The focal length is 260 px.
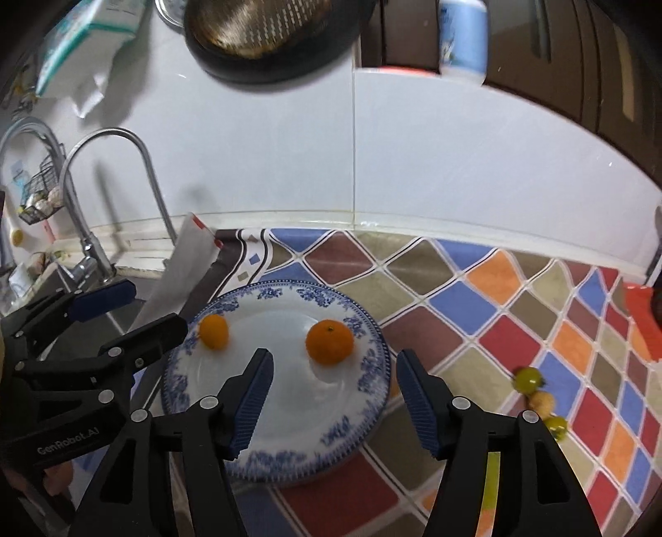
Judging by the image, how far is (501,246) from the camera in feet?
0.952

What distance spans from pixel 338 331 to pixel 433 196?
0.207m

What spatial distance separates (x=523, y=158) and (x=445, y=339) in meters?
0.246

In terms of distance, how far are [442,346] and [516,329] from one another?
0.345ft

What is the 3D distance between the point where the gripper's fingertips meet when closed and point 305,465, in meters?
0.095

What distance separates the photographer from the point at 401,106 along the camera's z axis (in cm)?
22.2

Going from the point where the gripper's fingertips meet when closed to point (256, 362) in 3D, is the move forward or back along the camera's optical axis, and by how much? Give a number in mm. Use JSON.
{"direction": "back", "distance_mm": 28}

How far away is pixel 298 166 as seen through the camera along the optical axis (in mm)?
290

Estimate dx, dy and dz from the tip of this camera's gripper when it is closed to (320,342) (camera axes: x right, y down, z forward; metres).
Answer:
(-0.013, 0.012, 0.078)

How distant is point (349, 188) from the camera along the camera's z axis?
30.2cm

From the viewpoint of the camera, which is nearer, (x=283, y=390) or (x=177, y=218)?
(x=283, y=390)

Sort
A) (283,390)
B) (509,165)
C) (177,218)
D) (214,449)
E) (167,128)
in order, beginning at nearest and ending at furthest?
(214,449), (283,390), (509,165), (167,128), (177,218)

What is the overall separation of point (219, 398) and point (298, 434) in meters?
0.121

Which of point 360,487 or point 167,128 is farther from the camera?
point 167,128

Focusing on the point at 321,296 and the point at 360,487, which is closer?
the point at 360,487

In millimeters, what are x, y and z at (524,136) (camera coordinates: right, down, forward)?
(229, -179, 205)

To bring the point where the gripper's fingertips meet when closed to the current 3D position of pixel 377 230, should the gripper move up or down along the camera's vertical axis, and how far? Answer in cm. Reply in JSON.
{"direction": "up", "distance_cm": 10.4}

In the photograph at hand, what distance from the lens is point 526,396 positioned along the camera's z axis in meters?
0.177

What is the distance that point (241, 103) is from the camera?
237 mm

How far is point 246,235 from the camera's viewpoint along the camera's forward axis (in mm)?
328

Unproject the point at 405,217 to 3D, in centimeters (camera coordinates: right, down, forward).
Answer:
(9.1, -8.6, 31.5)

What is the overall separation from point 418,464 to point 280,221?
1.068 feet

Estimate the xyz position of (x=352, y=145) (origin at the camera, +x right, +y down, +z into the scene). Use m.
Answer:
(0.020, -0.161, 0.263)

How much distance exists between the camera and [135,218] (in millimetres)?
375

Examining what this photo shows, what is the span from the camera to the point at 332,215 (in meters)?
0.330

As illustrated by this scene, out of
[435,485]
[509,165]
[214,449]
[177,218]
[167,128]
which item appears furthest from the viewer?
[177,218]

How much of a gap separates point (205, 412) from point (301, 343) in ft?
0.566
